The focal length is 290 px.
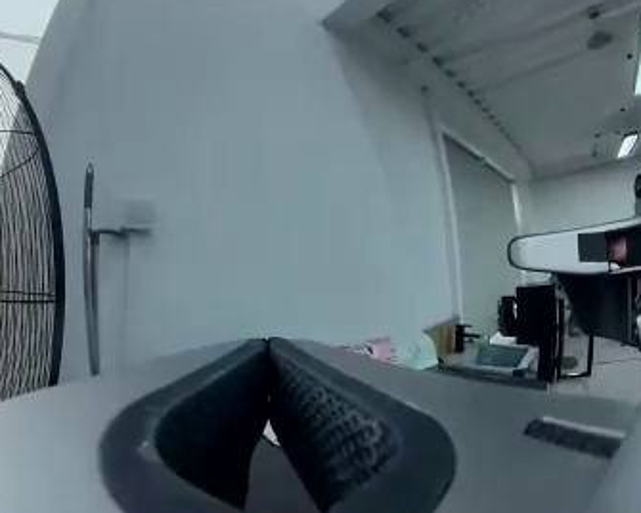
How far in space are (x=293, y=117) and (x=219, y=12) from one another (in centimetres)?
56.6

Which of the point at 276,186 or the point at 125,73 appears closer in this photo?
the point at 125,73

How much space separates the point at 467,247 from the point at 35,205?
3.099 m

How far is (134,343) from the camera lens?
27.51 inches

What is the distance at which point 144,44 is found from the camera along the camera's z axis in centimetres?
67.7

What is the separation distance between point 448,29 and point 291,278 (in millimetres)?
2313

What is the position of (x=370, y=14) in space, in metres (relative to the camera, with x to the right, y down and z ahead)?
(0.358, -1.389, 1.343)

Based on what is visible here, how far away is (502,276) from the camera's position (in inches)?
142.92

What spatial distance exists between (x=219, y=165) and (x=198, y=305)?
0.463m

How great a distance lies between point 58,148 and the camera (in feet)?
1.762

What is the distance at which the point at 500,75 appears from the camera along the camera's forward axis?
243.1 centimetres

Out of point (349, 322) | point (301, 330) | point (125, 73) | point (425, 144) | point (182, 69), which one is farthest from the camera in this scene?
point (425, 144)

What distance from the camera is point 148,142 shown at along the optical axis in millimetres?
717

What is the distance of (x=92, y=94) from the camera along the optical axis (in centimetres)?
58.6

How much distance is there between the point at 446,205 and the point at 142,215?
214.4 centimetres

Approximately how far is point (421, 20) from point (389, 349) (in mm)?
2317

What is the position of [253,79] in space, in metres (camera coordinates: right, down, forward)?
(-0.252, -0.708, 0.992)

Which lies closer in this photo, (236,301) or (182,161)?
(182,161)

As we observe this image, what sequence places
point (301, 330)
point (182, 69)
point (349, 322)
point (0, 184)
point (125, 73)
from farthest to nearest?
point (349, 322) → point (301, 330) → point (182, 69) → point (125, 73) → point (0, 184)

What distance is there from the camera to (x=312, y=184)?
3.921ft

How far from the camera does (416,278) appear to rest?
5.854 feet

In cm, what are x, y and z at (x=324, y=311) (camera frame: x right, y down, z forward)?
(1.8, 22.4, 120.7)

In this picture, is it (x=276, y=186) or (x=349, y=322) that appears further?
(x=349, y=322)
